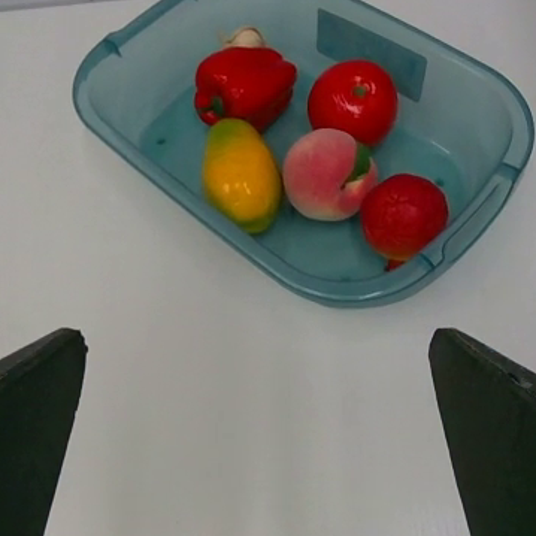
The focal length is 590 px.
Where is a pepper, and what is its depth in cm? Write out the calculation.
Location: (245, 82)
Edge pixels: (207, 123), (276, 51)
Size in the image = sqrt((276 - 207)^2 + (123 - 51)^2) = 100 px
Physical size ≈ 9.3 cm
Depth = focal length * physical size / size in the image = 590 * 9.3 / 100 = 54.9 cm
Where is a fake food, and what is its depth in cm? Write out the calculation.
Location: (327, 175)
Edge pixels: (294, 144), (359, 208)
Size in the image = sqrt((359 - 294)^2 + (208 - 144)^2) = 91 px
Physical size ≈ 7.2 cm
Depth = focal length * physical size / size in the image = 590 * 7.2 / 91 = 46.7 cm
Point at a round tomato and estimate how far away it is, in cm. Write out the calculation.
Location: (353, 100)
Edge pixels: (312, 85), (396, 112)
Size in the image = sqrt((396 - 312)^2 + (112 - 85)^2) = 88 px
Physical size ≈ 7.5 cm
Depth = focal length * physical size / size in the image = 590 * 7.5 / 88 = 50.3 cm
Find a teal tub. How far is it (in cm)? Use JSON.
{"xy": [114, 105], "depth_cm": 54.0}
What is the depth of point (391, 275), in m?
0.389
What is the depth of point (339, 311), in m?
0.466
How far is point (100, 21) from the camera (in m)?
0.678
